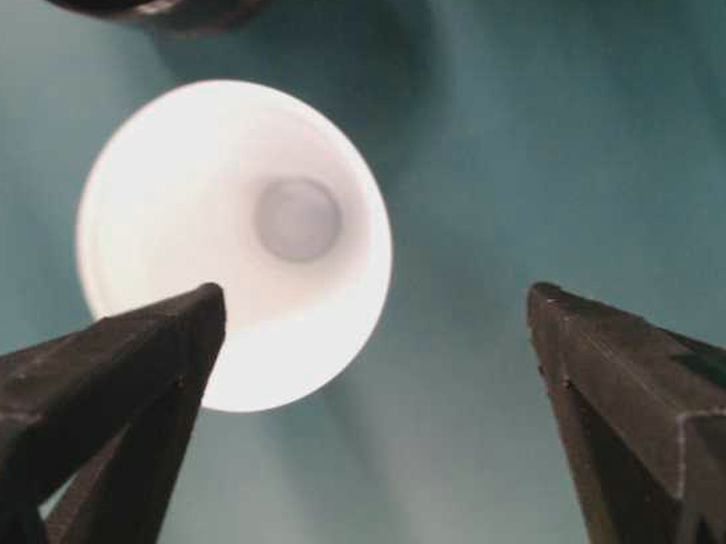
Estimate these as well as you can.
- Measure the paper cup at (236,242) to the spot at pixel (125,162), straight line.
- 2.2 inches
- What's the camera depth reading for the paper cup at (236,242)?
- 10.8 inches
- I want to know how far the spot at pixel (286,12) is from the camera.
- 10.6 inches
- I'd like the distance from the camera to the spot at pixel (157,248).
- 9.7 inches
